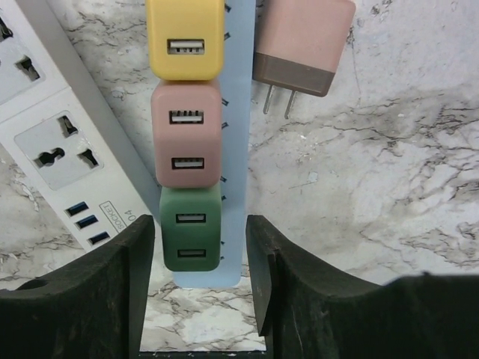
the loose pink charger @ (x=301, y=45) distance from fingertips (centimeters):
9.5
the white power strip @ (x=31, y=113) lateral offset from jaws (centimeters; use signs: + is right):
-8.3
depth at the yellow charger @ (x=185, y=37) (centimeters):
10.7
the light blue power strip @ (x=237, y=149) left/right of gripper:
right
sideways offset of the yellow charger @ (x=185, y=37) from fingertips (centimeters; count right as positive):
-0.3
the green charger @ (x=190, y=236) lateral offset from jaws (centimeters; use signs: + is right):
-0.4
